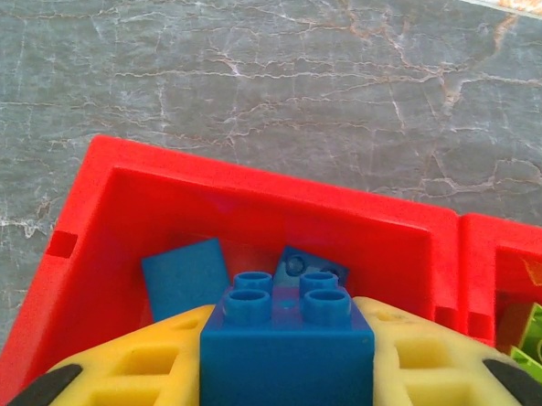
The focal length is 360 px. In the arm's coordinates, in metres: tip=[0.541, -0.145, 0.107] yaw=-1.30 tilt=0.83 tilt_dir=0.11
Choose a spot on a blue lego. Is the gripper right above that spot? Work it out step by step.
Blue lego: at (278, 347)
Spot straight below the gripper: (291, 320)
Offset right in the image ~ -0.007 m
Offset up in the image ~ -0.005 m
Image right, in the arm's axes = (cos(yaw), sin(yaw)) = (cos(-1.30), sin(-1.30)) = (0.267, -0.964)
Image up, in the arm's axes = (-sin(yaw), cos(yaw)) = (0.964, 0.267)
Move = offset right * image right + offset up * image up = -0.007 * (0.267, -0.964) + (-0.005) * (0.964, 0.267) = (-0.007, 0.005) m
Goal = tip + move = (0.541, -0.145) + (-0.007, 0.005) = (0.534, -0.140) m
Length of the move = sqrt((-0.007)**2 + 0.005**2) = 0.009 m
Lined up (within 0.02 m)? 0.009 < 0.02, so yes
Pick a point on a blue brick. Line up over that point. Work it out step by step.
Blue brick: at (296, 263)
Spot straight below the gripper: (291, 320)
Offset right in the image ~ 0.011 m
Offset up in the image ~ 0.023 m
Image right, in the arm's axes = (cos(yaw), sin(yaw)) = (cos(-1.30), sin(-1.30)) = (0.267, -0.964)
Image up, in the arm's axes = (-sin(yaw), cos(yaw)) = (0.964, 0.267)
Move = offset right * image right + offset up * image up = 0.011 * (0.267, -0.964) + 0.023 * (0.964, 0.267) = (0.025, -0.004) m
Goal = tip + move = (0.541, -0.145) + (0.025, -0.004) = (0.566, -0.149) m
Length of the move = sqrt(0.025**2 + (-0.004)**2) = 0.025 m
Lined up to begin with (within 0.02 m)? 0.025 >= 0.02, so no
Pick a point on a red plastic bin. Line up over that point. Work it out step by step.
Red plastic bin: at (142, 200)
Spot straight below the gripper: (291, 320)
Offset right in the image ~ -0.047 m
Offset up in the image ~ 0.037 m
Image right, in the arm's axes = (cos(yaw), sin(yaw)) = (cos(-1.30), sin(-1.30)) = (0.267, -0.964)
Image up, in the arm's axes = (-sin(yaw), cos(yaw)) = (0.964, 0.267)
Move = offset right * image right + offset up * image up = -0.047 * (0.267, -0.964) + 0.037 * (0.964, 0.267) = (0.023, 0.055) m
Goal = tip + move = (0.541, -0.145) + (0.023, 0.055) = (0.564, -0.090) m
Length of the move = sqrt(0.023**2 + 0.055**2) = 0.060 m
Lined up to begin with (within 0.02 m)? 0.060 >= 0.02, so no
